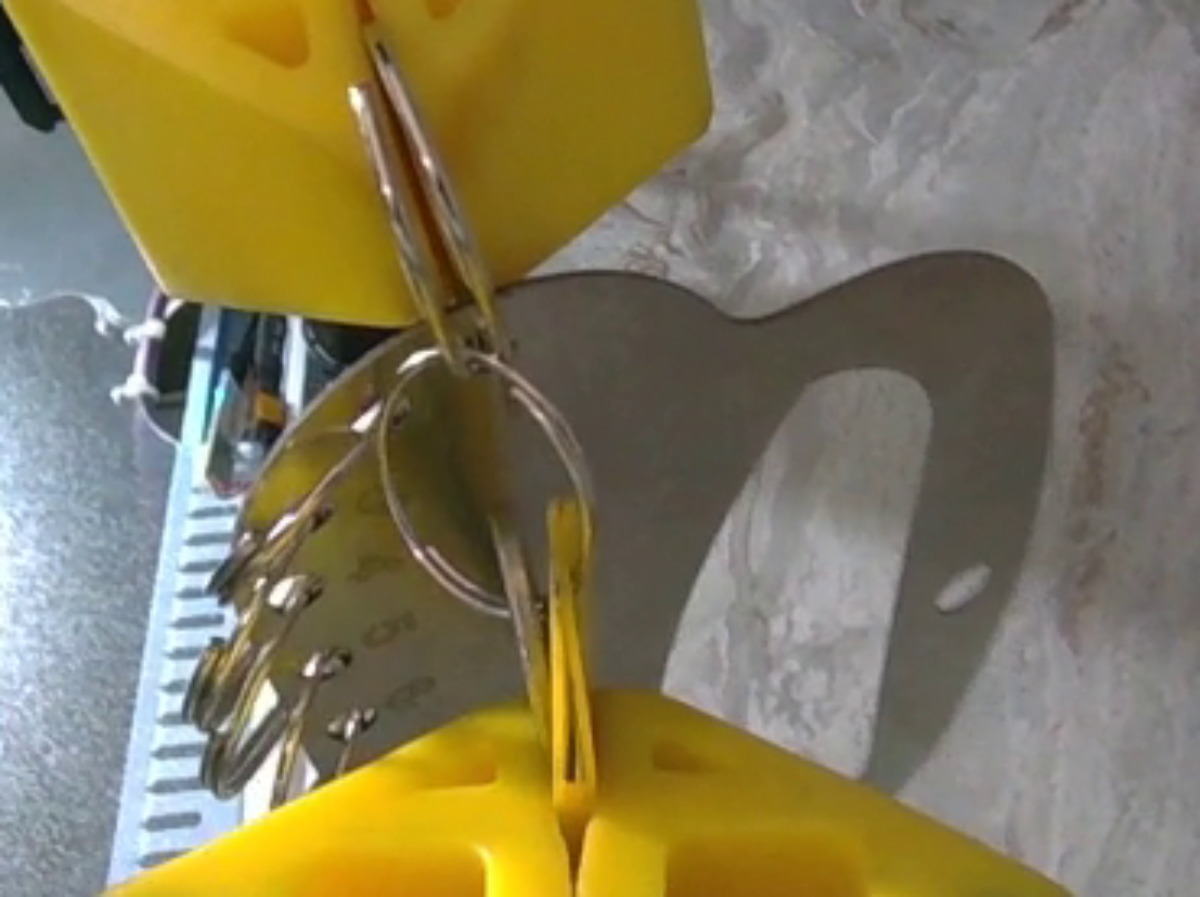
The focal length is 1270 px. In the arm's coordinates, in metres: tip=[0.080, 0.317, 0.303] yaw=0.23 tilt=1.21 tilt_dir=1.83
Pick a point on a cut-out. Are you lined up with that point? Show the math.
Cut-out: at (866, 433)
Going straight down, the gripper lands: below the picture
Error right in the picture ≈ 0.080 m
Error up in the picture ≈ 0.234 m
Picture right, in the arm's axes = (cos(yaw), sin(yaw)) = (cos(0.23), sin(0.23)) = (0.974, 0.228)
Picture up, in the arm's axes = (-sin(yaw), cos(yaw)) = (-0.228, 0.974)
Move = error right · picture right + error up · picture up = 0.080 · (0.974, 0.228) + 0.234 · (-0.228, 0.974) = (0.025, 0.246) m
New position = tip + move = (0.080, 0.317) + (0.025, 0.246) = (0.105, 0.563) m
Distance to move = √(0.025² + 0.246²) = 0.247 m
Lined up (within 0.02 m)? 0.247 ≥ 0.02, so no
